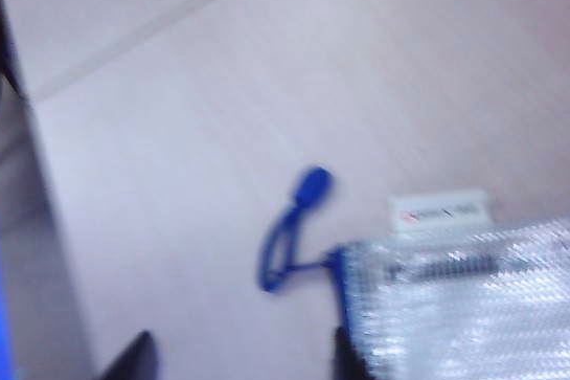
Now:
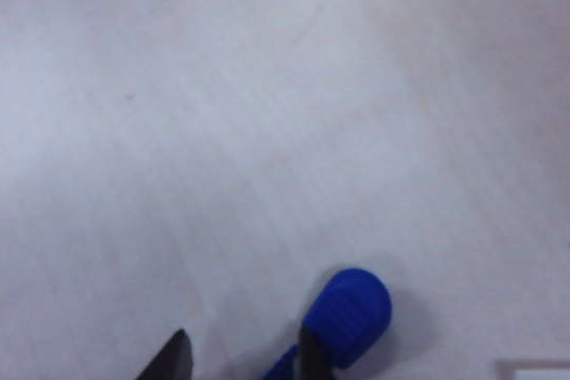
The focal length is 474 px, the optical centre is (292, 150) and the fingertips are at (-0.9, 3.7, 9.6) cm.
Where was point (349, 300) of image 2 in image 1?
[309, 180]
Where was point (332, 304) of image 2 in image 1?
[303, 183]
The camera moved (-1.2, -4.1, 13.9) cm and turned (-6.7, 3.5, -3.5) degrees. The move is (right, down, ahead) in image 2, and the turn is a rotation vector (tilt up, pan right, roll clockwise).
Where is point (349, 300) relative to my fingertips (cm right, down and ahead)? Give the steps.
Match in image 1: (309, 180)
Lens distortion: small
With the camera's turn undone = (309, 180) rotated by (6.7, -3.5, 3.5) degrees = (280, 125)
Parallax in y = 125 - 300 = -175 px
Pixels from centre = 125 - 150 = -25 px
Depth = (focal length * move down - pixels from centre * move ahead) / parallax = (474 * (-4.1) - (-25) * 13.9) / (-175) = (-1943.4 - (-347.5)) / (-175) = -1595.9 / (-175) = 9.1 cm
Right of the camera = (x - centre x) * depth / focal length = (349 - 292) * 9.1 / 474 = 1.1 cm
Down from the camera = (y - centre y) * depth / focal length = (300 - 150) * 9.1 / 474 = 2.9 cm
From the fingertips = (right, down, depth) - fingertips = (1.1, 2.9, 9.1) - (-0.9, 3.7, 9.6) = (2.0, -0.8, -0.5) cm
Would the fingertips close on that exact spot? yes
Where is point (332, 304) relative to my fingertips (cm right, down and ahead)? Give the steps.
Match in image 1: (303, 183)
Lens distortion: small
With the camera's turn undone = (303, 183) rotated by (6.7, -3.5, 3.5) degrees = (274, 127)
Parallax in y = 127 - 304 = -177 px
Pixels from centre = 127 - 150 = -23 px
Depth = (focal length * move down - pixels from centre * move ahead) / parallax = (474 * (-4.1) - (-23) * 13.9) / (-177) = (-1943.4 - (-319.7)) / (-177) = -1623.7 / (-177) = 9.2 cm
Right of the camera = (x - centre x) * depth / focal length = (332 - 292) * 9.2 / 474 = 0.8 cm
Down from the camera = (y - centre y) * depth / focal length = (304 - 150) * 9.2 / 474 = 3.0 cm
From the fingertips = (right, down, depth) - fingertips = (0.8, 3.0, 9.2) - (-0.9, 3.7, 9.6) = (1.7, -0.7, -0.4) cm
Would the fingertips close on that exact spot? yes
